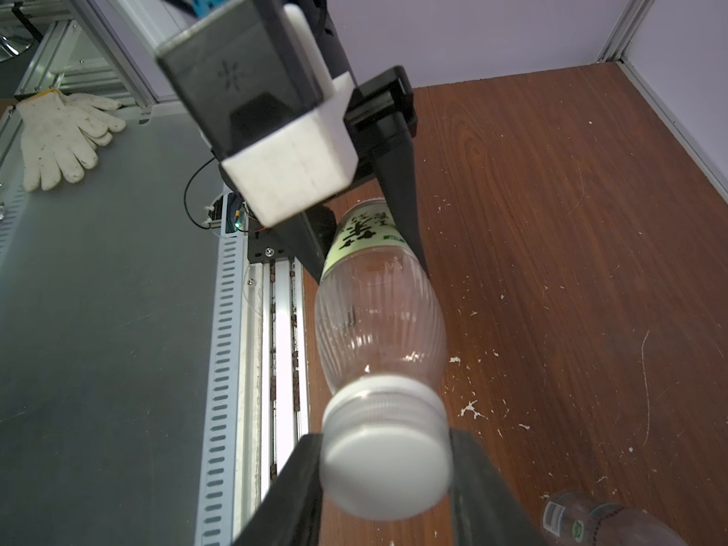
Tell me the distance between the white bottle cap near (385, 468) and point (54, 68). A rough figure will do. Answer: About 105 centimeters
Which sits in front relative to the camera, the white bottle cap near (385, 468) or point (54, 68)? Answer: The white bottle cap near (385, 468)
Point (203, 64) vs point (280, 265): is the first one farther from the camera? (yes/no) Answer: No
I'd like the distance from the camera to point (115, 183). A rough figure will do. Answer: About 57 centimeters
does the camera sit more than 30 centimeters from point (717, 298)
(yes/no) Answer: Yes
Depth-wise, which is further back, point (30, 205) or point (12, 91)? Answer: Point (12, 91)
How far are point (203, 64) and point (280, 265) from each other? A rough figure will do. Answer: About 42 centimeters
